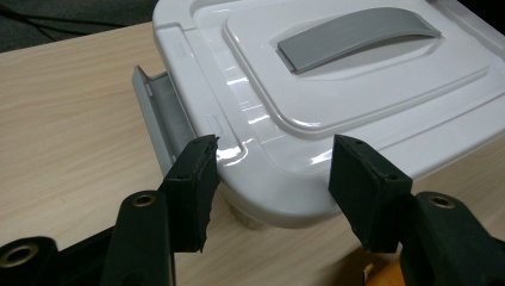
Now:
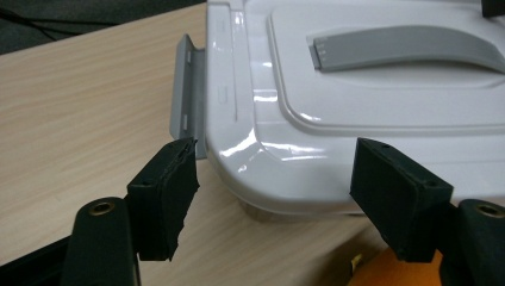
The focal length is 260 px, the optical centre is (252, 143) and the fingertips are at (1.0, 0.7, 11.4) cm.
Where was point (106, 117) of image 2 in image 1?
[113, 119]
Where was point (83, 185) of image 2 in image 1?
[90, 187]
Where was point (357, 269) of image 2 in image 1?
[369, 279]
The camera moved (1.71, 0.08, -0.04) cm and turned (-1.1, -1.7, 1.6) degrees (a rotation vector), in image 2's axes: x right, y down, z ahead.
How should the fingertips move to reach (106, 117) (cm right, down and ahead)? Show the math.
Match in image 1: (113, 119)
Lens distortion: small
Corrected for the turn = (113, 119) rotated by (1.1, 1.7, -1.6) degrees = (122, 118)
Shift in x = 122 - 106 = 16 px
Pixels from centre = 122 - 252 = -130 px
Depth = (focal length · move right - pixels from centre · move ahead) / shift = (260 · 1.71 - (-130) · (-0.04)) / 16 = (444.6 - 5.2) / 16 = 439.4 / 16 = 27.5 cm
Right of the camera ≈ -15.6 cm
Down from the camera ≈ -2.8 cm
From the fingertips = (right, down, depth) - fingertips = (-15.6, -2.8, 27.5) - (1.0, 0.7, 11.4) = (-16.6, -3.5, 16.1) cm
Between the fingers? no
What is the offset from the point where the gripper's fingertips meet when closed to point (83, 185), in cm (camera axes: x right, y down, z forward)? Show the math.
Match in image 1: (90, 187)
Lens distortion: small
Corrected for the turn = (90, 187) rotated by (1.1, 1.7, -1.6) degrees = (102, 185)
Shift in x = 102 - 83 = 19 px
Pixels from centre = 102 - 252 = -150 px
Depth = (focal length · move right - pixels from centre · move ahead) / shift = (260 · 1.71 - (-150) · (-0.04)) / 19 = (444.6 - 6) / 19 = 438.6 / 19 = 23.1 cm
Right of the camera ≈ -15.2 cm
Down from the camera ≈ 3.8 cm
From the fingertips = (right, down, depth) - fingertips = (-15.2, 3.8, 23.1) - (1.0, 0.7, 11.4) = (-16.2, 3.1, 11.7) cm
Between the fingers? no
